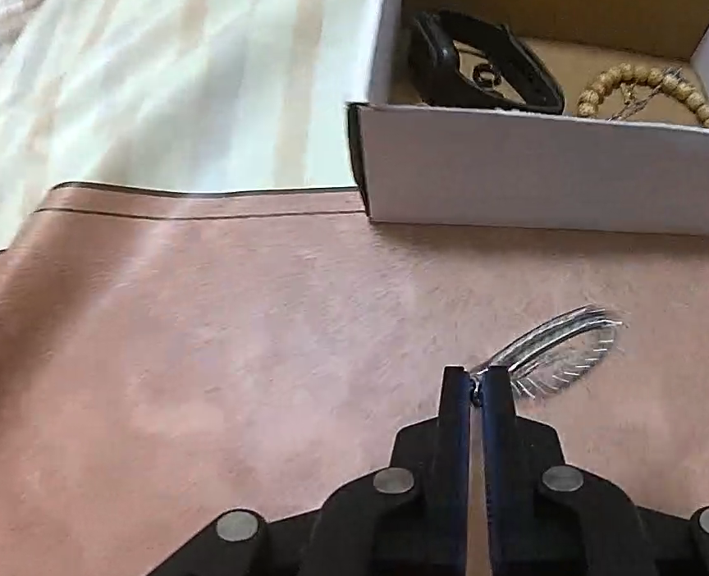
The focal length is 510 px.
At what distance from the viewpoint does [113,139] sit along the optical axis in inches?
7.79

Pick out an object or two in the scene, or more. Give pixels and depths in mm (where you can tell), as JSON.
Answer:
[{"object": "soft pink cloth", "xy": [270, 349], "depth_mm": 183}, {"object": "black watch-like band", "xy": [467, 61]}, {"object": "open white cardboard box", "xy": [582, 176], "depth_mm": 149}, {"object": "beige wooden bead bracelet", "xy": [656, 94]}]

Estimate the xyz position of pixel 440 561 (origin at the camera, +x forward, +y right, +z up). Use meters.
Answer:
(0.067, 0.011, -0.042)

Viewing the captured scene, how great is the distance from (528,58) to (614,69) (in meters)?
0.049

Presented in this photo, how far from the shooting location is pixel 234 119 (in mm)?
216

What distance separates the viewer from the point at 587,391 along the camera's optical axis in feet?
0.543

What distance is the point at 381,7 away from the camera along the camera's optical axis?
5.93 inches

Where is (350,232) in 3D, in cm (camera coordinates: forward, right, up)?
(19.7, -0.2, 2.1)

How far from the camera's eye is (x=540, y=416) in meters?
0.165

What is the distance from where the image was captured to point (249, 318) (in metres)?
0.188

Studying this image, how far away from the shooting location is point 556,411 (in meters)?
0.164

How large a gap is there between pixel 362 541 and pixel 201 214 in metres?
0.166

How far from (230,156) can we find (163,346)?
0.085m

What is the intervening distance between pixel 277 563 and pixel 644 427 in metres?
0.146

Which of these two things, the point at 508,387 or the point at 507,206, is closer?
the point at 508,387

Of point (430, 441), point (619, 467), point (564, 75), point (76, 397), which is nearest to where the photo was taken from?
point (430, 441)

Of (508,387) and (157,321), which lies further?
(157,321)

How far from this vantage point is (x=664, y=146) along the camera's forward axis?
0.128m
